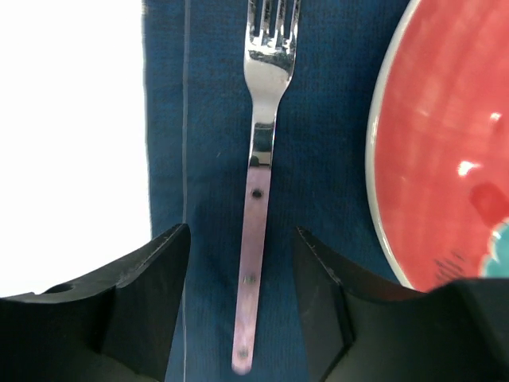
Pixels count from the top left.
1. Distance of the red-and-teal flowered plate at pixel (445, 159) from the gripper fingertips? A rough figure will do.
approx 4 in
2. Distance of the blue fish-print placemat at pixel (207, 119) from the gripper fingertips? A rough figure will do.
approx 2 in
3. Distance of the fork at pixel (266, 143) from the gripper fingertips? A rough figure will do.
approx 2 in
